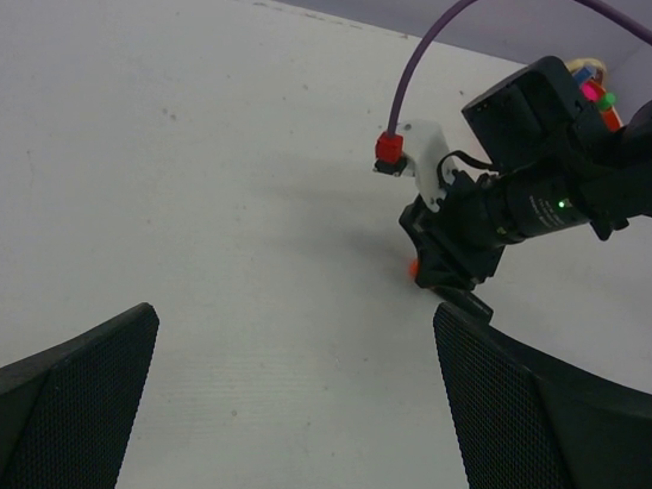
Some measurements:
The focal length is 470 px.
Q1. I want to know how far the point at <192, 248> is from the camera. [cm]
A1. 43

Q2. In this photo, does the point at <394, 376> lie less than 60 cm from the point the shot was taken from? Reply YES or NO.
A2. YES

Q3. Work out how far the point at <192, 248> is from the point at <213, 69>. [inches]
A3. 10

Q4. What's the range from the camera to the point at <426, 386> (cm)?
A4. 45

